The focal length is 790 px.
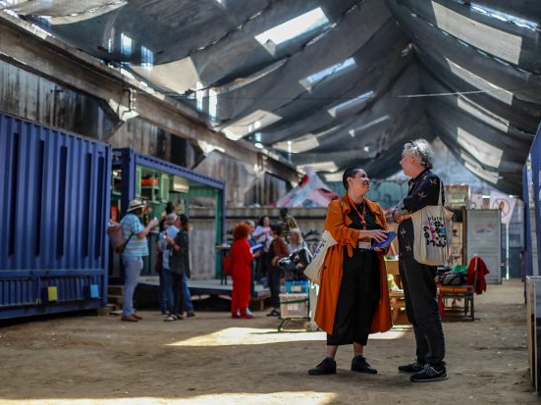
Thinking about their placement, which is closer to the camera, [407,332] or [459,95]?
[407,332]

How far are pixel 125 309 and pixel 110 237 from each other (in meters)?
1.13

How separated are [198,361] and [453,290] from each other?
6.10 meters

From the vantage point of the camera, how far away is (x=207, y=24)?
1445 centimetres

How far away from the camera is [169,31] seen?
1396 cm

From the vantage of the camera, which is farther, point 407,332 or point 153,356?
point 407,332

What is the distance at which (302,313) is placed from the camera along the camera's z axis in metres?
10.7

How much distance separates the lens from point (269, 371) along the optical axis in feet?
21.1

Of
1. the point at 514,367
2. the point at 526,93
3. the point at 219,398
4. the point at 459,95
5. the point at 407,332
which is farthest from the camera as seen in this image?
the point at 459,95

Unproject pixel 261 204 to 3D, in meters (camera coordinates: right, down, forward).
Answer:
(-0.35, 0.08, 31.38)

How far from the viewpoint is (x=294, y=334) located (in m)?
9.76

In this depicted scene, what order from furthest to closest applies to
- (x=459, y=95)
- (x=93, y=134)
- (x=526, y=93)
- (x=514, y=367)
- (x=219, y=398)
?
(x=459, y=95) → (x=93, y=134) → (x=526, y=93) → (x=514, y=367) → (x=219, y=398)

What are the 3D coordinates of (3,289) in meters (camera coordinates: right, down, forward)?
(-3.42, 1.12, 10.20)

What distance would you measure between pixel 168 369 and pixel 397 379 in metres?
1.94

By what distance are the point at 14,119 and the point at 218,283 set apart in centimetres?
754

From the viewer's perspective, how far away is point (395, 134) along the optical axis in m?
31.8

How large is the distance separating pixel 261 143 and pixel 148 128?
5.46 metres

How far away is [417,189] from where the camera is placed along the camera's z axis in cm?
578

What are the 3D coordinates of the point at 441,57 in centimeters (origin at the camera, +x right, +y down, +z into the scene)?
(399, -340, 1855)

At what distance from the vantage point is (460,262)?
2615cm

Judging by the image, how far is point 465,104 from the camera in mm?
21870

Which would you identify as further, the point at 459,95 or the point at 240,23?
the point at 459,95

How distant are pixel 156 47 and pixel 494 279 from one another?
684 inches
